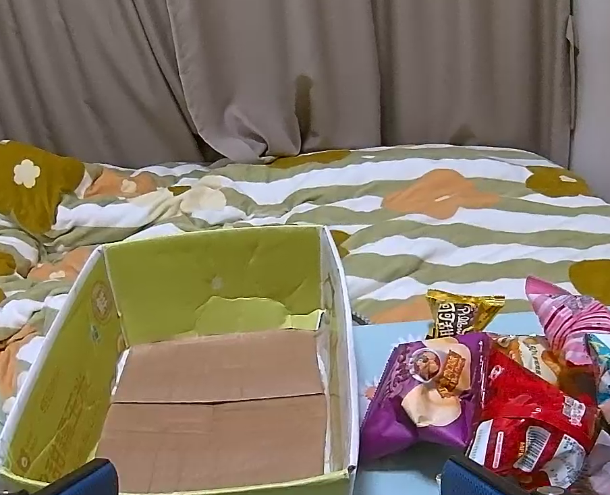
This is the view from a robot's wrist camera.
Q1. In three-dimensional space, how far apart are the spot at pixel (237, 278) and the empty box at (215, 392)?
A) 59.5 centimetres B) 12.7 centimetres C) 5.9 centimetres D) 27.5 centimetres
A1. B

Q2. What is the direct line distance between the spot at pixel (482, 488) and the spot at pixel (32, 102)?
A) 689.5 centimetres B) 346.0 centimetres C) 1374.3 centimetres D) 173.6 centimetres
A2. D

Q3. Can you tell how far the empty box at (215, 392) is from the camera?
A) 27.6 centimetres B) 48.2 centimetres C) 84.2 centimetres
A3. B

Q4. Find the depth of the spot at pixel (237, 278).
A) 31.2 centimetres B) 54.2 centimetres
A4. B

